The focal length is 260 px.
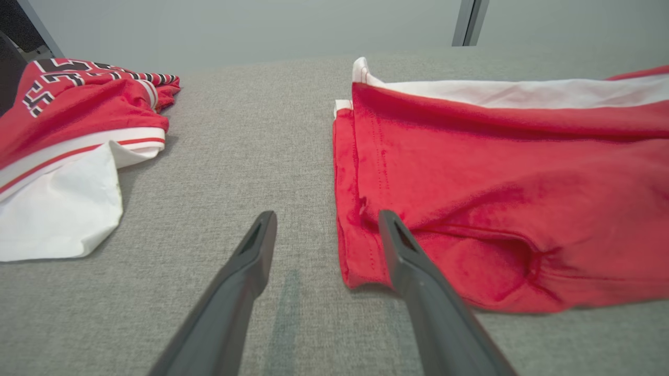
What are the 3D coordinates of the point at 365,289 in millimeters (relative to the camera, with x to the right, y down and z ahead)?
(16, 51, 123)

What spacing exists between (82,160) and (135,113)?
50 millimetres

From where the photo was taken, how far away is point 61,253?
5.65 inches

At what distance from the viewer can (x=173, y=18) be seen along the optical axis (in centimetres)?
54.7

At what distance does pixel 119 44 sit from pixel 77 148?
22.59 inches

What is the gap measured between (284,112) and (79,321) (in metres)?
0.19

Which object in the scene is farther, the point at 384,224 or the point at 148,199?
the point at 148,199

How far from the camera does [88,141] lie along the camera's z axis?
19.0cm

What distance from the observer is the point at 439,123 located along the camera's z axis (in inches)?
6.89

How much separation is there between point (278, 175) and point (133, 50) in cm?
67.3

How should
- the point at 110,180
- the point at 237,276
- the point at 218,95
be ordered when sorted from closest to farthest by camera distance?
the point at 237,276 < the point at 110,180 < the point at 218,95

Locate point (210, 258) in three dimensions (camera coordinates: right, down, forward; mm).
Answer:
(-66, 41, 140)

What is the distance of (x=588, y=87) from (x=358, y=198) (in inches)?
6.80

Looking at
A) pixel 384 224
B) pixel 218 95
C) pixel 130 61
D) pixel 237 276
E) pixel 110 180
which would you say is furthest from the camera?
pixel 130 61

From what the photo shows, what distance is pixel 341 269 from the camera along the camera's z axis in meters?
0.13

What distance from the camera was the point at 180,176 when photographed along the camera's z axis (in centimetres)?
18.4

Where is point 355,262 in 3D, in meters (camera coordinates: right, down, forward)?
(0.011, 0.037, 0.120)

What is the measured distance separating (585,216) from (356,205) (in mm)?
100

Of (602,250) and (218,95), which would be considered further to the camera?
(218,95)

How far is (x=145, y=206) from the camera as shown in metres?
0.17

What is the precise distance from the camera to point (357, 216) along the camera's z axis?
0.14 metres

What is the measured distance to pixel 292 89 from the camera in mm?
268
